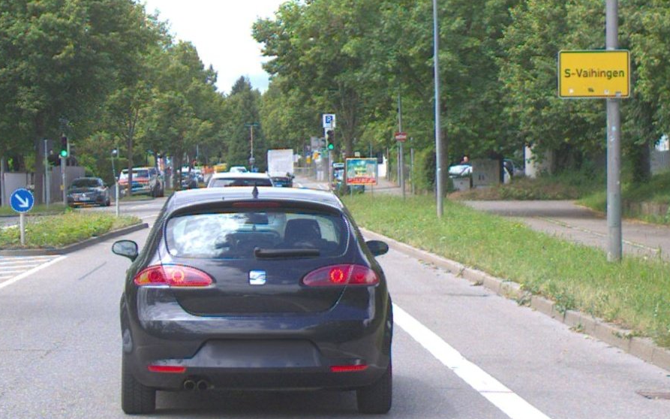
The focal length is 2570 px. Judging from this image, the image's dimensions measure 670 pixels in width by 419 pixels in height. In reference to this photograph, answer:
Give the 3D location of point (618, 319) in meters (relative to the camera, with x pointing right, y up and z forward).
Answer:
(2.66, -1.03, 24.29)

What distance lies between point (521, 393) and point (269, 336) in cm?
342

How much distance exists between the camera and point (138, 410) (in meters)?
16.7

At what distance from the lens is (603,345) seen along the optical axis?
23.0 metres

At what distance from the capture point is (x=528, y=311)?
27.7 metres

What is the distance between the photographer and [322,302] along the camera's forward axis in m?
15.3

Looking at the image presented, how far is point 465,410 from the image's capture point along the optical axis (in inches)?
666

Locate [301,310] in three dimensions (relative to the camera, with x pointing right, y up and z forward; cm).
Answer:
(-20, -59, 1529)

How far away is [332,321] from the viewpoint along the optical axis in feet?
50.3

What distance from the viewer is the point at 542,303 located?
2912cm

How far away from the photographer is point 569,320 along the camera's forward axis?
26.6 meters

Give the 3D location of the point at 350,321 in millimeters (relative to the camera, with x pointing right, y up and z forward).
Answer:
(91, -664, 15344)

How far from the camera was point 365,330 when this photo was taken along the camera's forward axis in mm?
15335

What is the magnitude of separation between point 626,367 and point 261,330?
19.4 ft

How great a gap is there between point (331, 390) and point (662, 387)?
167 inches
